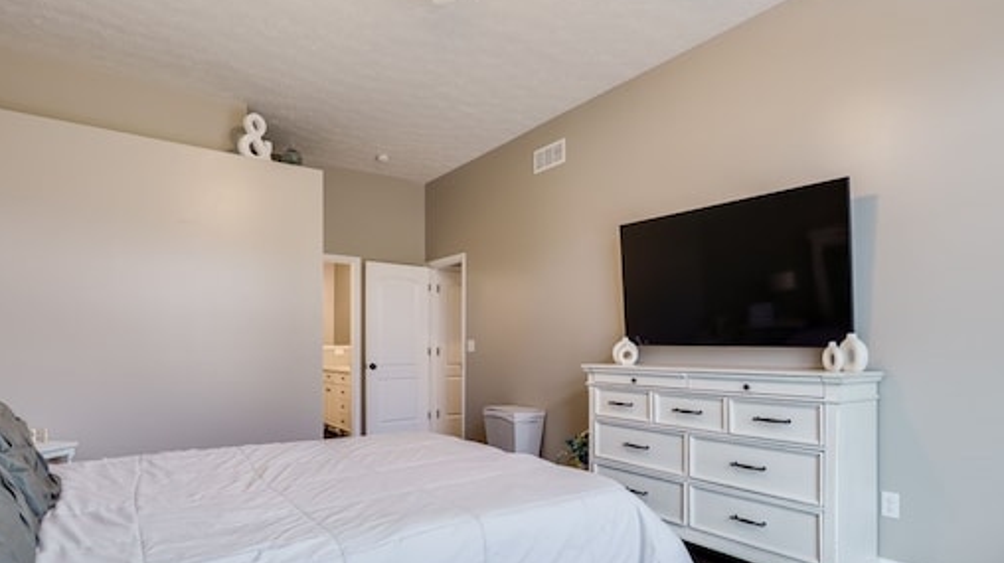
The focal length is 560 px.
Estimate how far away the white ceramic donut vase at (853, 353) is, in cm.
263.1
